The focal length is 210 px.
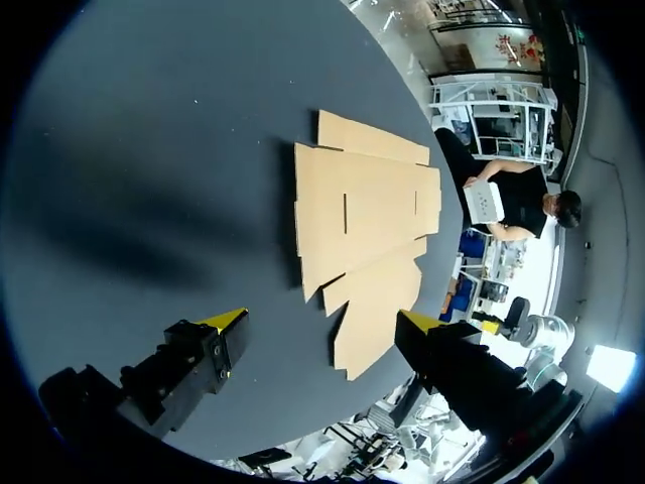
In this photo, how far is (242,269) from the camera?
6.32 inches

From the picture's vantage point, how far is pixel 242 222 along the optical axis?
155 millimetres

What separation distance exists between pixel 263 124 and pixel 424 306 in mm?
550

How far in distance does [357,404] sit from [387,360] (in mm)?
125

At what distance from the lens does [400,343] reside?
0.097 meters

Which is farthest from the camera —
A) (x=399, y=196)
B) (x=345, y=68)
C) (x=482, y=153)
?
(x=482, y=153)

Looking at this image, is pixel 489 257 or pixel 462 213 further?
pixel 489 257

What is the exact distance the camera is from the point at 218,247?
0.144 meters

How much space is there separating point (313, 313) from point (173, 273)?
0.491ft

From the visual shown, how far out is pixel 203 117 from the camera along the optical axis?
0.385 feet

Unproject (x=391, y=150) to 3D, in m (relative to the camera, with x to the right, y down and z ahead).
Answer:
(0.097, -0.125, 0.279)

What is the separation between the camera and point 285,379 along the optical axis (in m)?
0.207

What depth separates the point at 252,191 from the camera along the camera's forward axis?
15.7 cm

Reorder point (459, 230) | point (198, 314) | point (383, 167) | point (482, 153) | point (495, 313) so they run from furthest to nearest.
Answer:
1. point (495, 313)
2. point (482, 153)
3. point (459, 230)
4. point (383, 167)
5. point (198, 314)

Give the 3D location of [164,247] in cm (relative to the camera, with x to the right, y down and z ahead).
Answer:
(-10.9, 0.7, 11.5)

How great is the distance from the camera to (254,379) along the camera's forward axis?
0.177 metres

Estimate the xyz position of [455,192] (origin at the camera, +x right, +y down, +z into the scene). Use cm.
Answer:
(41.6, -14.4, 57.6)

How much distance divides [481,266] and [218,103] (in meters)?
4.571

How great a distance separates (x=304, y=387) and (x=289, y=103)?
1.077ft

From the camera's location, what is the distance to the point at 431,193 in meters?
0.394

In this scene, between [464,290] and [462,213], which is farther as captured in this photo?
[464,290]

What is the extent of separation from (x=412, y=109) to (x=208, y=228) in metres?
0.389

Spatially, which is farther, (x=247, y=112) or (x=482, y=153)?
(x=482, y=153)
